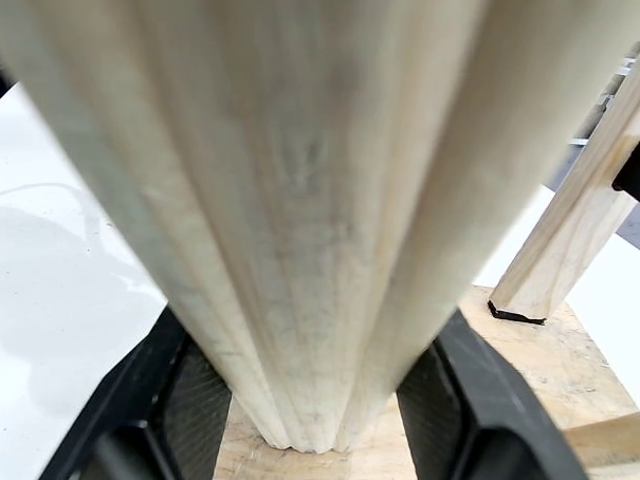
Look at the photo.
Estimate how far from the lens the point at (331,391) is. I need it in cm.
roughly 6.8 centimetres
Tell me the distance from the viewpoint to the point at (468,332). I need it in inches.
roughly 2.4 inches
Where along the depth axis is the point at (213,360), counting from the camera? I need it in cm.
roughly 6.3 centimetres
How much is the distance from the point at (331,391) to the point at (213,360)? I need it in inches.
roughly 1.0 inches
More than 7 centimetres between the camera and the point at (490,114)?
no
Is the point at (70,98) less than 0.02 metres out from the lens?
no
